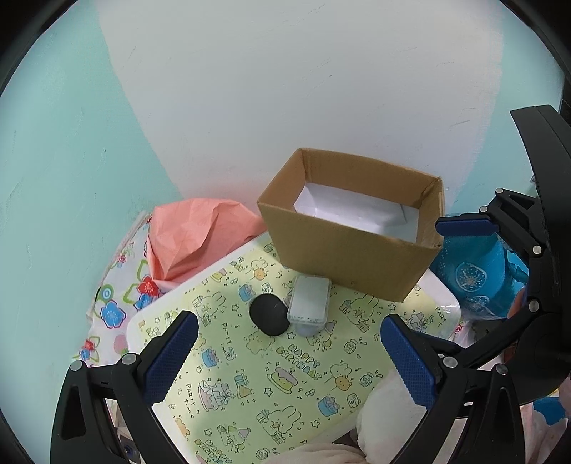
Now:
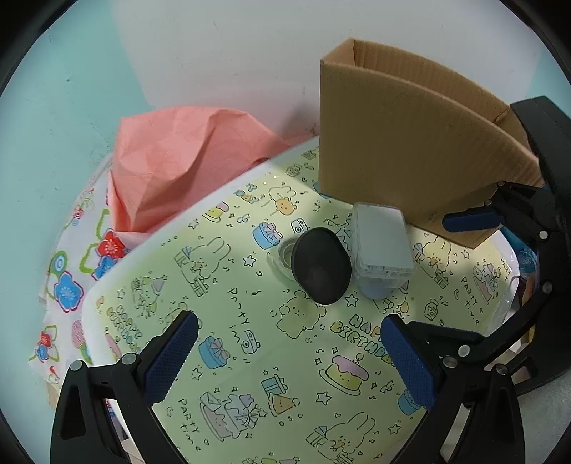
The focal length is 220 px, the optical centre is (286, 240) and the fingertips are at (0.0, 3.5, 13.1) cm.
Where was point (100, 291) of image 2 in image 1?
[142, 317]
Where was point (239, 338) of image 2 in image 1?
[225, 350]
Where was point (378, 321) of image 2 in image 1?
[307, 350]
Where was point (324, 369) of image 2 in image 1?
[270, 374]
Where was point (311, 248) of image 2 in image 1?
[265, 303]
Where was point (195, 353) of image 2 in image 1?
[199, 357]
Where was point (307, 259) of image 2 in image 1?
[262, 309]
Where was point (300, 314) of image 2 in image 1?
[259, 340]
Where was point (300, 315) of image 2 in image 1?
[260, 341]
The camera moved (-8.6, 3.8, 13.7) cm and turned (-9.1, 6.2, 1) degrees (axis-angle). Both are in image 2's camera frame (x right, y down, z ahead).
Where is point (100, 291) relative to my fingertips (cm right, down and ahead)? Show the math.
Match in image 1: (142, 317)
Lens distortion: too large to triangulate
Depth ≈ 17.6 cm
Right of the camera ≈ -21.0 cm
Down from the camera ≈ 5.8 cm
Offset = (right, down, depth) − fingertips = (-21.0, 5.8, 17.6) − (0.0, 3.5, 13.1) = (-21.0, 2.3, 4.5) cm
Would the fingertips close on that exact spot? no
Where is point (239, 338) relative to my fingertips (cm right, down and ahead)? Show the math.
Match in image 1: (225, 350)
Lens distortion: too large to triangulate
Depth ≈ 17.8 cm
Right of the camera ≈ -4.1 cm
Down from the camera ≈ 8.7 cm
Offset = (right, down, depth) − fingertips = (-4.1, 8.7, 17.8) − (0.0, 3.5, 13.1) = (-4.1, 5.2, 4.7) cm
Would the fingertips close on that exact spot? no
